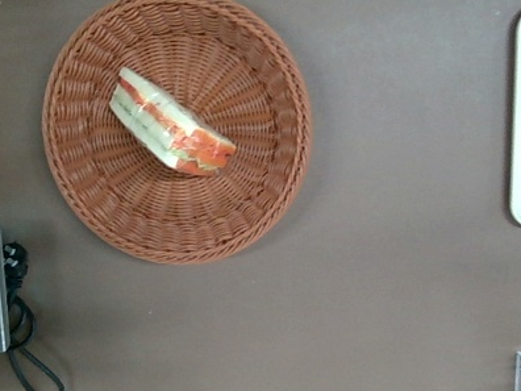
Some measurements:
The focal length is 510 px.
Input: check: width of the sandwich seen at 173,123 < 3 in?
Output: yes
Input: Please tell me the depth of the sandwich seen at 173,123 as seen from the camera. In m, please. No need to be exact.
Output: 0.49 m
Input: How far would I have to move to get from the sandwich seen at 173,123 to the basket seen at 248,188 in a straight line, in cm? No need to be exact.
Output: 14 cm
